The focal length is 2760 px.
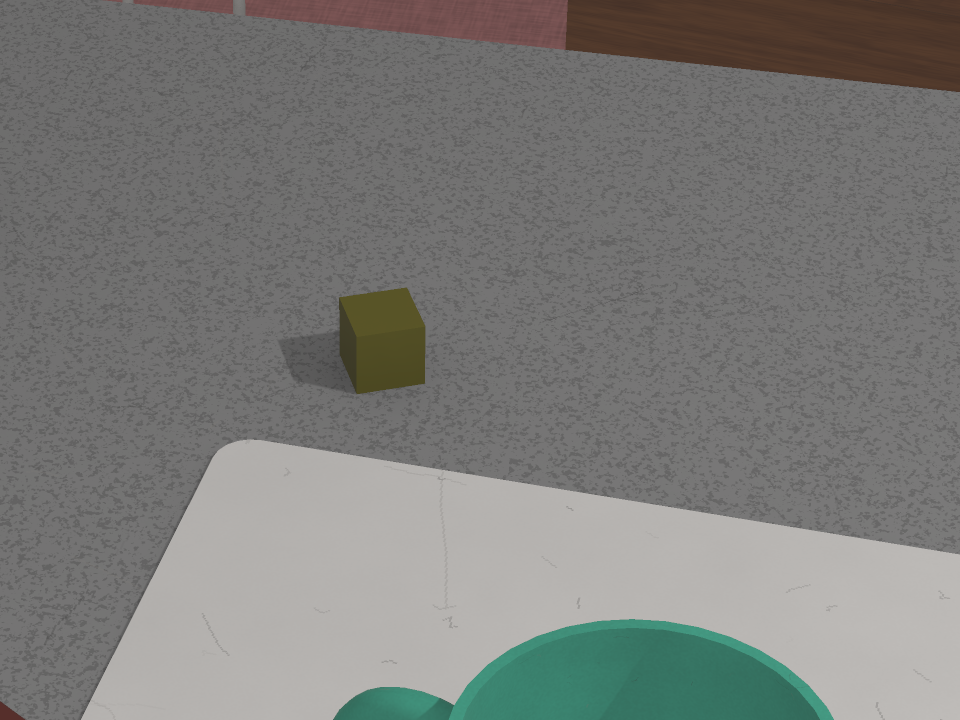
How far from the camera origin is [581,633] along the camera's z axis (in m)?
0.626

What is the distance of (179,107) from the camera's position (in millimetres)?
974

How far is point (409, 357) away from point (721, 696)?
233mm

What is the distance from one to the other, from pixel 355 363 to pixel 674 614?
0.449ft

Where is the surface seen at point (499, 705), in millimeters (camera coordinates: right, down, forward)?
(4, 78, 622)

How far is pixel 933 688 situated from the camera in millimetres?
739

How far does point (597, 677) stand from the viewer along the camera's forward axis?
2.084 feet

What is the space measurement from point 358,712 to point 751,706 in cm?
8.9

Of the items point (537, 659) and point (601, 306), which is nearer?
point (537, 659)

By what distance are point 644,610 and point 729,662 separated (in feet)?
0.448

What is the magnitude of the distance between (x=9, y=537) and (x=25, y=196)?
179 millimetres

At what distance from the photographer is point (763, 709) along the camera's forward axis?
626 mm

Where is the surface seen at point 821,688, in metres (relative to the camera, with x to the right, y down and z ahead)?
(0.091, 0.088, 0.738)

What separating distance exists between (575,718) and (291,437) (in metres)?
0.207

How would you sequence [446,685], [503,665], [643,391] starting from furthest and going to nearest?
[643,391]
[446,685]
[503,665]

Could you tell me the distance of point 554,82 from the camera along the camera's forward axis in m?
0.995

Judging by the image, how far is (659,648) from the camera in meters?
0.631

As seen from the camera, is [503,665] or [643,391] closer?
[503,665]

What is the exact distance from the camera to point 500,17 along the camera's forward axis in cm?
249.0

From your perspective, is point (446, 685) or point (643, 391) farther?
point (643, 391)

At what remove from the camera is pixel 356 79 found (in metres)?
0.993

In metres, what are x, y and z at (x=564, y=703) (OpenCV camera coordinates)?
(0.020, 0.079, 0.637)

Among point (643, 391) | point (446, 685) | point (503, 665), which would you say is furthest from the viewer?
point (643, 391)
